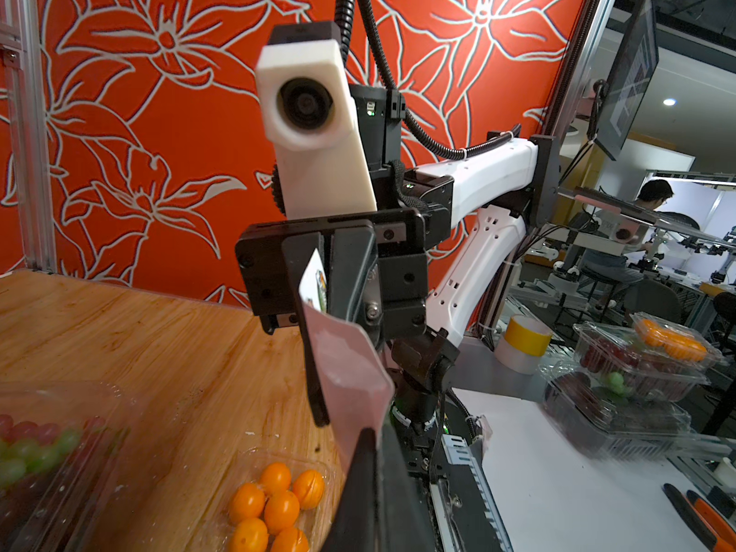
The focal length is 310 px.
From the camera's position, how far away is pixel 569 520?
0.392 metres

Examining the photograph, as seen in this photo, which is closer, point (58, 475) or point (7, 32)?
point (58, 475)

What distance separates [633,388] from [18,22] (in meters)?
1.197

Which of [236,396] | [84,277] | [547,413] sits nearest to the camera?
[236,396]

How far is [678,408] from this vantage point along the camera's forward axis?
52.1 cm

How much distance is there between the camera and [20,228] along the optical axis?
0.634 metres

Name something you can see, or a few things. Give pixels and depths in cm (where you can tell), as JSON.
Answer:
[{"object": "orange box", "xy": [277, 502], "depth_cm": 30.7}, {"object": "sheet", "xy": [346, 368]}]

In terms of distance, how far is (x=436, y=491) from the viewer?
388mm

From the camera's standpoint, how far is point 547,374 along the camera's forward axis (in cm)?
58.4

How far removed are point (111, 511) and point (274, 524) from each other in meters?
0.153

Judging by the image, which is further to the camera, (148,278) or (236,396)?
(148,278)

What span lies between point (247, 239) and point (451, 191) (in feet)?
0.660

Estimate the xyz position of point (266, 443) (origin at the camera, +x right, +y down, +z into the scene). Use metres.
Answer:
(-0.128, 0.196, 0.397)

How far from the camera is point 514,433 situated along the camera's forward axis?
0.512 metres

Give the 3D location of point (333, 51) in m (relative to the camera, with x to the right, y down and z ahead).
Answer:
(-0.015, -0.094, 0.136)

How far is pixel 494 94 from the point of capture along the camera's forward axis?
0.645 metres

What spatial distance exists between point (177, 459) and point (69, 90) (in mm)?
681

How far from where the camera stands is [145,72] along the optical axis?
1.937 feet
